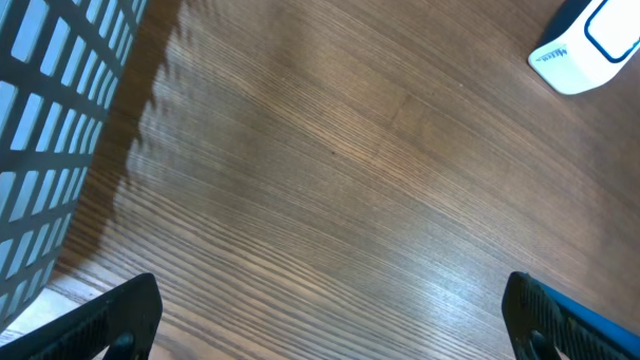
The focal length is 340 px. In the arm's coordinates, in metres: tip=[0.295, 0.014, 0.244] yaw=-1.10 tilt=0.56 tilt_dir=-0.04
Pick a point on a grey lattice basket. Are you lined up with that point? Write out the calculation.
Grey lattice basket: pixel (66, 20)
Going straight down, the gripper lands at: (256, 210)
Error right in the picture ≈ -0.102 m
Error up in the picture ≈ 0.104 m
Picture right, in the arm's axes = (cos(yaw), sin(yaw)) = (cos(-1.10), sin(-1.10)) = (0.454, -0.891)
Picture up, in the arm's axes = (-sin(yaw), cos(yaw)) = (0.891, 0.454)
Move = error right · picture right + error up · picture up = -0.102 · (0.454, -0.891) + 0.104 · (0.891, 0.454) = (0.046, 0.138) m
Goal = tip + move = (0.295, 0.014) + (0.046, 0.138) = (0.341, 0.152) m
Length of the move = √(0.046² + 0.138²) = 0.145 m
Lined up (within 0.02 m)? 0.145 ≥ 0.02, so no
